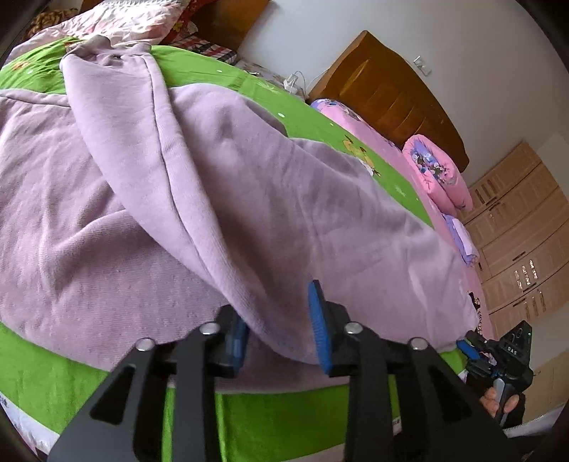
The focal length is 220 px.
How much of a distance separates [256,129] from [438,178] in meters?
1.462

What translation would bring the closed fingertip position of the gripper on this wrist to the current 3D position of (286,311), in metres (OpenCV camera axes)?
(0.002, 0.015, 0.005)

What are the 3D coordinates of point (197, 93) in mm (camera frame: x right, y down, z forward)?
(-85, -138, 172)

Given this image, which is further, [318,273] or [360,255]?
[360,255]

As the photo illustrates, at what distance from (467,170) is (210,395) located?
115.27 inches

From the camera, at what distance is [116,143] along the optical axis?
0.396ft

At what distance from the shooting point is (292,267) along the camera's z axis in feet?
0.523

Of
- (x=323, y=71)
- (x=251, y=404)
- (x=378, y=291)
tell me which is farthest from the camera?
(x=323, y=71)

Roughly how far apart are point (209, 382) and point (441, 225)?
1.371 metres

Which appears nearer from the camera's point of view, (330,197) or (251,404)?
(251,404)

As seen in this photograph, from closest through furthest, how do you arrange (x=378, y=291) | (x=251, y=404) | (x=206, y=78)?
1. (x=251, y=404)
2. (x=378, y=291)
3. (x=206, y=78)

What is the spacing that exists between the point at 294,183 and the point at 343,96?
1380 millimetres

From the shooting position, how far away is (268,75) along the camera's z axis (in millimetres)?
1086

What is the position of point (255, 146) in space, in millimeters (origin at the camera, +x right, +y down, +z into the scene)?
(-23, -72, 171)

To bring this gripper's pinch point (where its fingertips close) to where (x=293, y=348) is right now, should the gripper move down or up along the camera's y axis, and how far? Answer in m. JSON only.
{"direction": "down", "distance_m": 0.031}

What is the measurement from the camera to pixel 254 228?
0.490 feet

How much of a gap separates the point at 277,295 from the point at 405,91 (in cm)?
170.8

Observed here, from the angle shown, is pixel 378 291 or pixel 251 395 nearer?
pixel 251 395

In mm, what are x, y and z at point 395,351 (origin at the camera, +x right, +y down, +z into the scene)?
(43, 45, 67)

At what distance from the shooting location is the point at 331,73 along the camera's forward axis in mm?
1133

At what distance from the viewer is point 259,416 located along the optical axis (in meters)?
0.102

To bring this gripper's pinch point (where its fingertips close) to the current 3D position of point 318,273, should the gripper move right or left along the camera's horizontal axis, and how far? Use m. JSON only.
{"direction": "right", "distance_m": 0.028}

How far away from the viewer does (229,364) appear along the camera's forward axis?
6.3 centimetres

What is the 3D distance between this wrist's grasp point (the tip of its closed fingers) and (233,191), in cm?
7.5

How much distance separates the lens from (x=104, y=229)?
0.317ft

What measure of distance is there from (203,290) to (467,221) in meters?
2.981

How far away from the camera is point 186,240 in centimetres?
10.7
